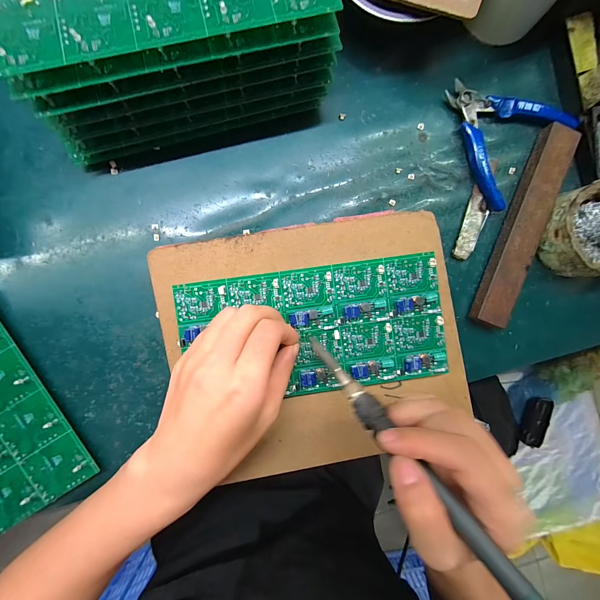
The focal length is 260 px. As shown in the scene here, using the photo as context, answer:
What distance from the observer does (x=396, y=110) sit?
0.25m

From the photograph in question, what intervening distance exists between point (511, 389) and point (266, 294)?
745 millimetres

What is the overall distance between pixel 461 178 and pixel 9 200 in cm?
42.7

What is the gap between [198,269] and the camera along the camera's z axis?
0.23m

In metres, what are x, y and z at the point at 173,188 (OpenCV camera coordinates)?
(-0.118, -0.104, 0.241)

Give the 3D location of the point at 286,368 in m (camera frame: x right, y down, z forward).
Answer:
(-0.010, 0.052, 0.196)

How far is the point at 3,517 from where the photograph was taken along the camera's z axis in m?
0.23

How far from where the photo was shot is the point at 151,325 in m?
0.24

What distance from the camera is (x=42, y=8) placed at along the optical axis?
167 mm

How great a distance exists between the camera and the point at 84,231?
0.24m

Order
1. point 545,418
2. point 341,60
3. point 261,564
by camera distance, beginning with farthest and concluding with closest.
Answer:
1. point 545,418
2. point 341,60
3. point 261,564

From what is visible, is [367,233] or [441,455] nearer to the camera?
[441,455]

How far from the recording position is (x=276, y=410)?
0.18 m

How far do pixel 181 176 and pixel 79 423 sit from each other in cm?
24.8

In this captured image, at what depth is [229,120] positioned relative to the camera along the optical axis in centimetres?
23.0

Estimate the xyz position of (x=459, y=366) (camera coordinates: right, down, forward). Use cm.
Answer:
(14.8, 6.1, 23.9)

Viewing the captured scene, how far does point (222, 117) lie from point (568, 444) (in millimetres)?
1038

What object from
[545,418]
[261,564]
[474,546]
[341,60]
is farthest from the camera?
[545,418]

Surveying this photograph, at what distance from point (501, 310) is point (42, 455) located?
0.44m

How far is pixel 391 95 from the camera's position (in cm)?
25.1

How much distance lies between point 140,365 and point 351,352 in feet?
0.65

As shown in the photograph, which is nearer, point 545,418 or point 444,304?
point 444,304

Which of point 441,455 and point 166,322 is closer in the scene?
point 441,455
